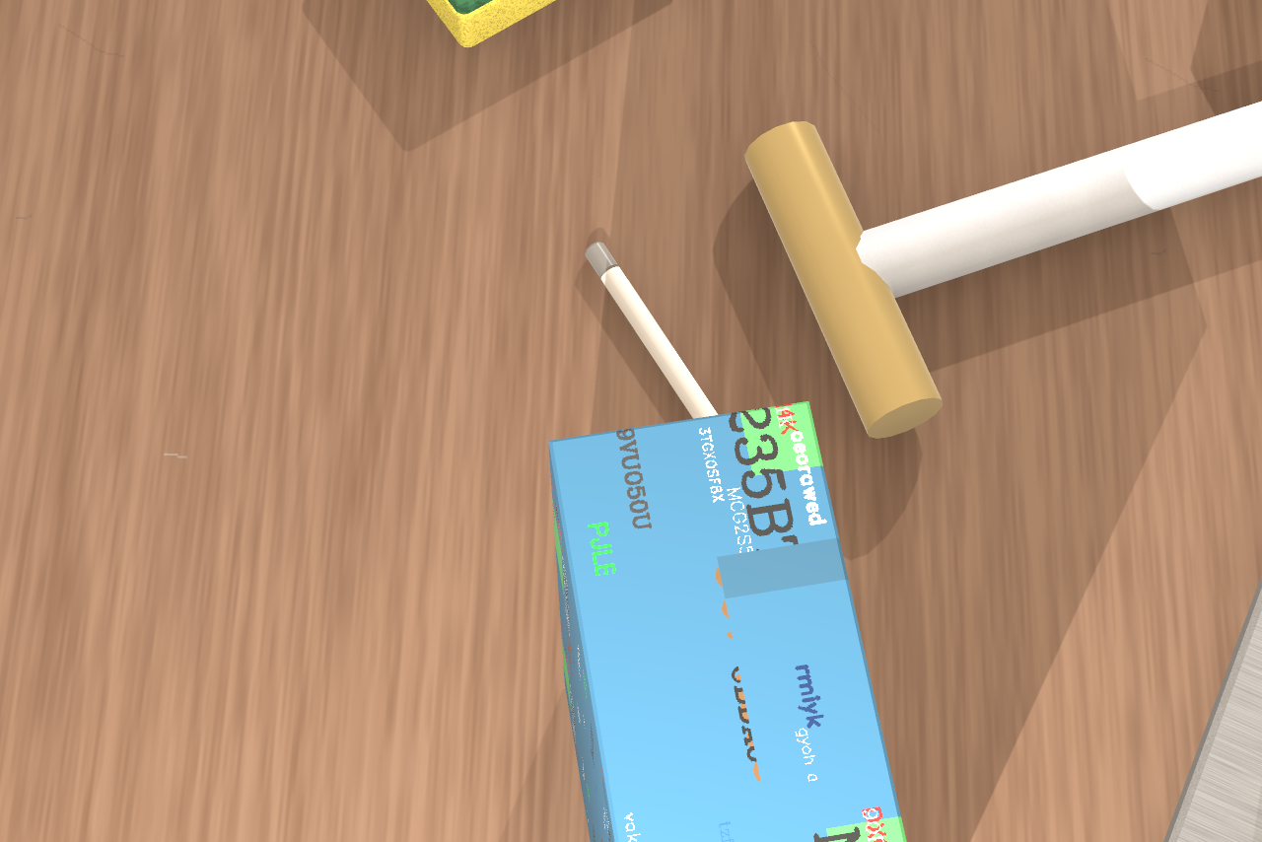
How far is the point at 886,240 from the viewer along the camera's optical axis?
0.67 metres

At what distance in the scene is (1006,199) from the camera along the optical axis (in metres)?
0.67

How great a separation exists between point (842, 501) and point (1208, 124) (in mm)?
185

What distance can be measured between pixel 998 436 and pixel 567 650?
0.642 ft

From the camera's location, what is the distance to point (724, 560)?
430mm

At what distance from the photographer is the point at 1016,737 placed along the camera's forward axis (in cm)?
62.7

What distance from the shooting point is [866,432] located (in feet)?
2.19

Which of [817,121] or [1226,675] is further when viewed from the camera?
[817,121]

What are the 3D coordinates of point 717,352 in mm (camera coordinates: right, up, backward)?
(29, 23, -677)

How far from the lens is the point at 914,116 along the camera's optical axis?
713 millimetres

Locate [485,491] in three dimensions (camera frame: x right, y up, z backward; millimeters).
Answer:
(-48, -23, -656)

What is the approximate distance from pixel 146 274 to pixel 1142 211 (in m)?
0.34

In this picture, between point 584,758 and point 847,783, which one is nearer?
point 847,783

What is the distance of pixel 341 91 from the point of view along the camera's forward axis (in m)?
0.71

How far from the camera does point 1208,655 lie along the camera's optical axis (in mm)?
638

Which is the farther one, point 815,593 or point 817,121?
point 817,121

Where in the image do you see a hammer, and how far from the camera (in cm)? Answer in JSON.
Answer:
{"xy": [962, 239], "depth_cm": 66.7}

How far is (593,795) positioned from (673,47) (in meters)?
0.32
